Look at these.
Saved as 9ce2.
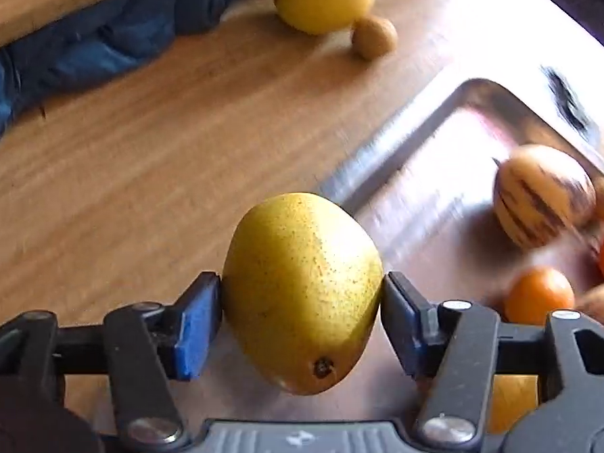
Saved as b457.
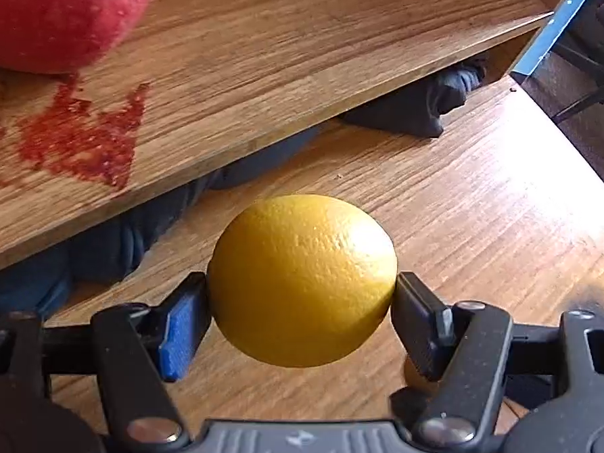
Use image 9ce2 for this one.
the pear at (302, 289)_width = 1.7 inches
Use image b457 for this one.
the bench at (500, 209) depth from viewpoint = 10.4 inches
